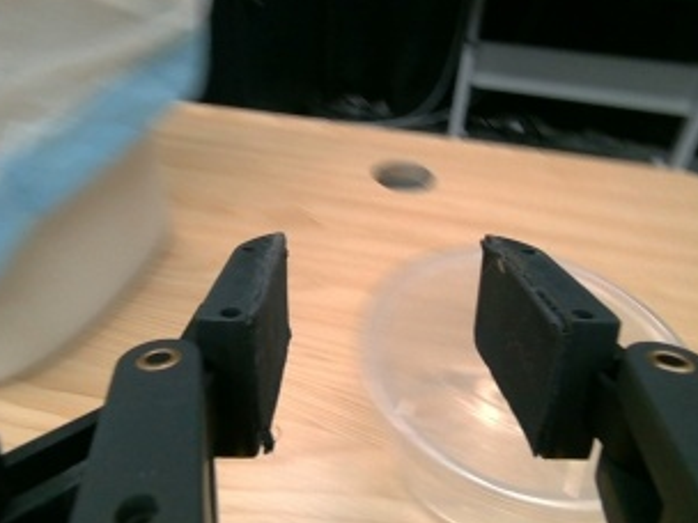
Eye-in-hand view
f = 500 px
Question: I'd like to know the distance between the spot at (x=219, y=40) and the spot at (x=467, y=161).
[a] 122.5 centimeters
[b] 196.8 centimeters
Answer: a

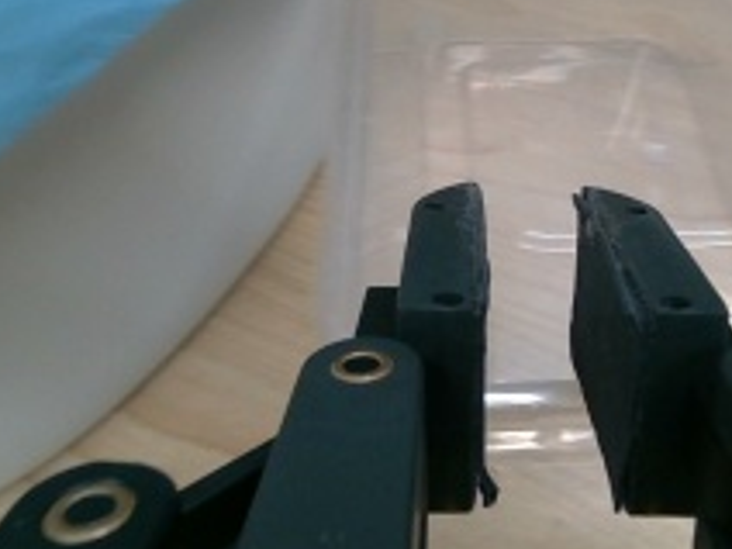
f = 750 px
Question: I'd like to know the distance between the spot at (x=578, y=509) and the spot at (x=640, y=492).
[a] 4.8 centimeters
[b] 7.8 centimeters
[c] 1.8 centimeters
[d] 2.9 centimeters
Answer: b

